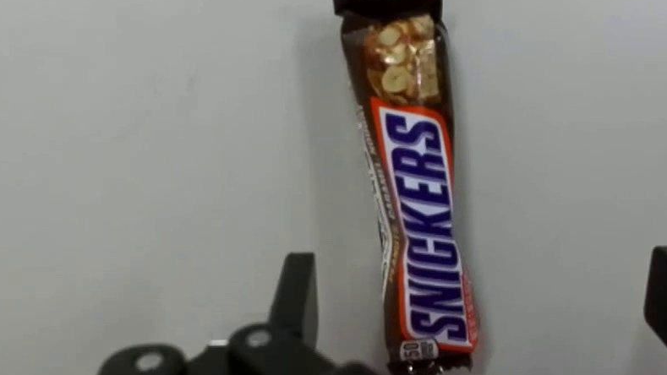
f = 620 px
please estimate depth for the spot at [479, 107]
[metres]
0.208

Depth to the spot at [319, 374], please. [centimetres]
9.9

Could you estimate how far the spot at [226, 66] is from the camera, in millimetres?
200

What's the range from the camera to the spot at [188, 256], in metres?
0.209

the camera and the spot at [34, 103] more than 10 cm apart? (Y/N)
Y

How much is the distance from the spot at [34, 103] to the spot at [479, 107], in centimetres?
14.3

